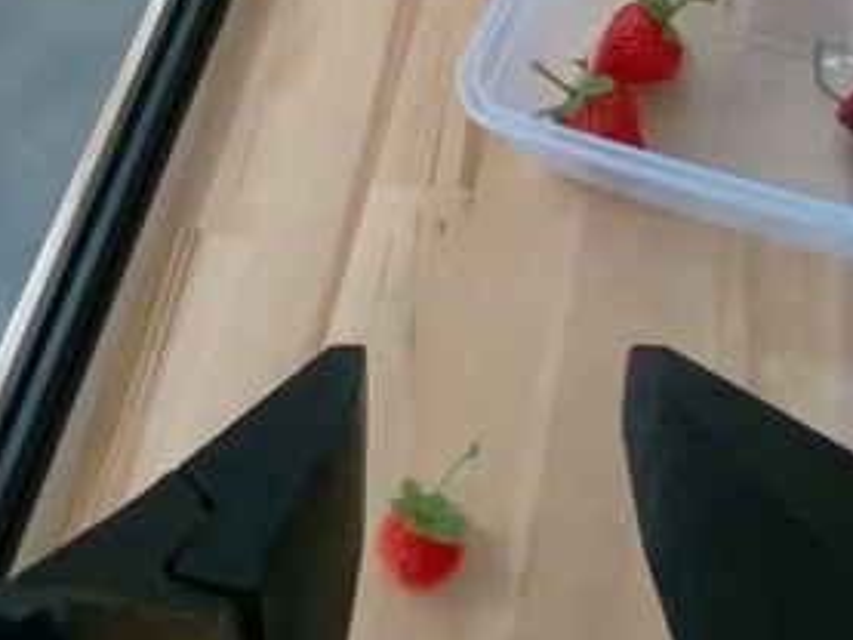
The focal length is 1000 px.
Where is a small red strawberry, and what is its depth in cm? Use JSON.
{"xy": [420, 536], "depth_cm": 31.5}
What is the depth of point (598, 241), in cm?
36.6
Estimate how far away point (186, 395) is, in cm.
37.5
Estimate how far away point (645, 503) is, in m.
0.098
